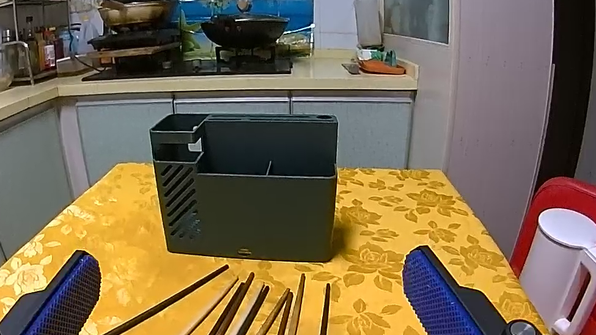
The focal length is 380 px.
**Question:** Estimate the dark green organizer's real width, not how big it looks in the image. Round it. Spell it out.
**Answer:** eight inches

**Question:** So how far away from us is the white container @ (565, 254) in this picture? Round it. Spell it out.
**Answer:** seventeen inches

